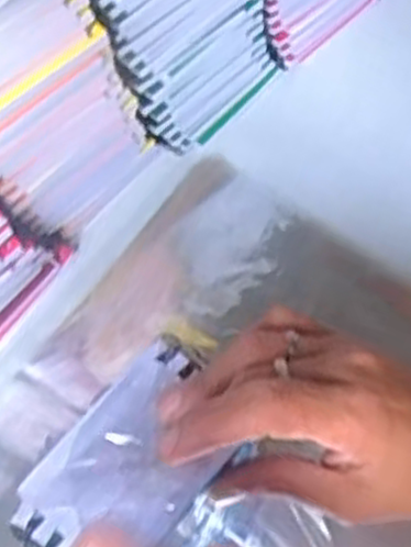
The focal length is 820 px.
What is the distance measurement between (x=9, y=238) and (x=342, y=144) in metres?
0.219

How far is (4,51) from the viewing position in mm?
353

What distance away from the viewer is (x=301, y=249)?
19.40 inches

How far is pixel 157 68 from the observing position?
450 millimetres

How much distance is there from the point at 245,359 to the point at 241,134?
24.9 centimetres

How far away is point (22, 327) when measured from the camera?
1.629 ft

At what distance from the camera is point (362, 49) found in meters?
0.555

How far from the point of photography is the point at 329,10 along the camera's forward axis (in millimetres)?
530

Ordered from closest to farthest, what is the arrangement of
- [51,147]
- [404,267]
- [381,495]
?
1. [381,495]
2. [51,147]
3. [404,267]

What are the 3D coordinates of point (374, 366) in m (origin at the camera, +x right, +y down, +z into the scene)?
(0.063, 0.034, 0.305)

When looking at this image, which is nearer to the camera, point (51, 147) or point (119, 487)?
point (119, 487)

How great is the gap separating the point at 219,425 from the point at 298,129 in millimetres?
289

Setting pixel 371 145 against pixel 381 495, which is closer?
pixel 381 495

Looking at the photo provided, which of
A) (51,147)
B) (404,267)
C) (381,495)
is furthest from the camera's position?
(404,267)

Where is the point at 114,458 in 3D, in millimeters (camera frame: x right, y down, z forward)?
(-35, 71, 325)

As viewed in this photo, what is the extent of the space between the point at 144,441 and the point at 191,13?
9.20 inches

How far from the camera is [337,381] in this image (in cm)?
29.5

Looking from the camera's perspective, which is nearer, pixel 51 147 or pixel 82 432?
pixel 82 432

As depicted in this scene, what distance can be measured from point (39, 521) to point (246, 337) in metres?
0.104

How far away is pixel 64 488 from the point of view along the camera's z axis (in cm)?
32.1

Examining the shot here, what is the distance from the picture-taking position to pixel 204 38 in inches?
18.21

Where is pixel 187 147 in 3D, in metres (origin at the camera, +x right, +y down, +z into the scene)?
(-0.012, -0.081, 0.524)

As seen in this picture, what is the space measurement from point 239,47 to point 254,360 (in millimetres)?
250
